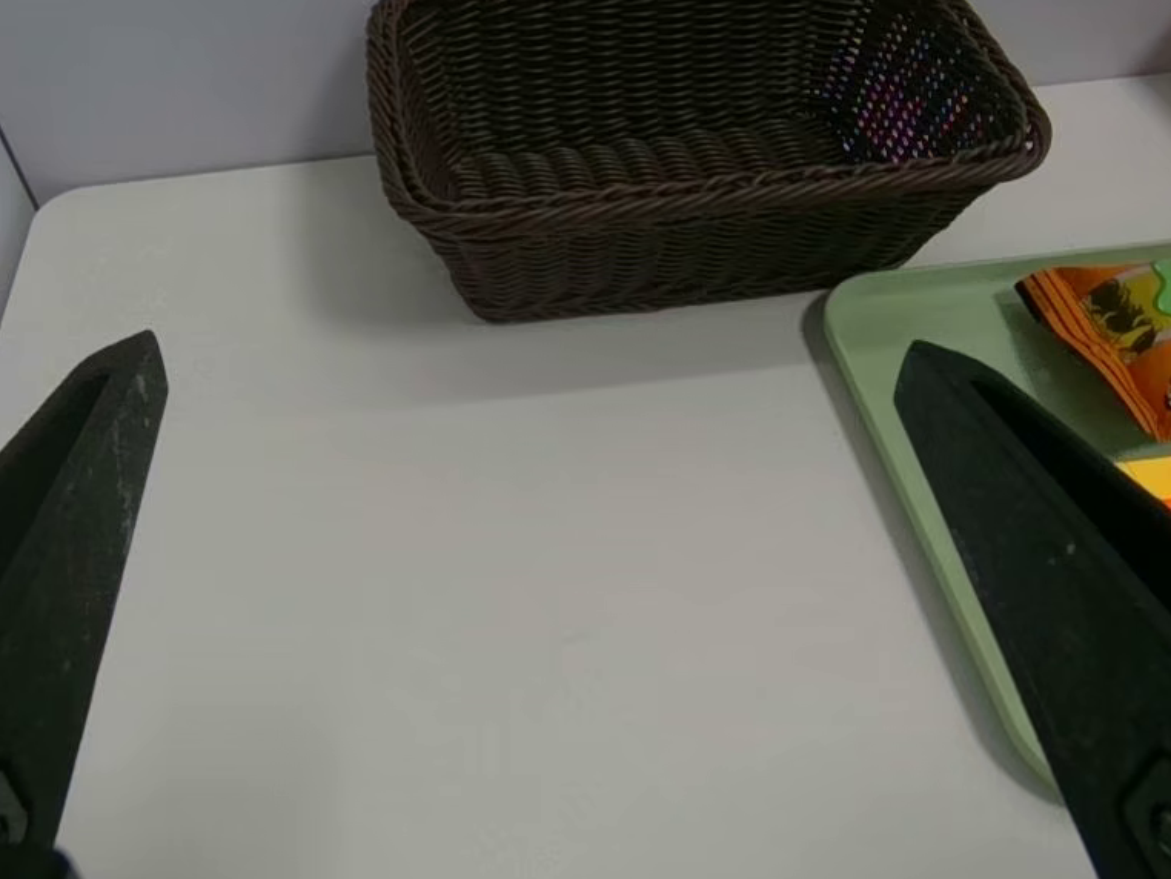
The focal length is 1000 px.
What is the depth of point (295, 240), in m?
0.572
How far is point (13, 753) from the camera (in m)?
0.078
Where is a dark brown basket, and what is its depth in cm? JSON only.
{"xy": [683, 129], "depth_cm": 59.4}
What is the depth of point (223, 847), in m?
0.352
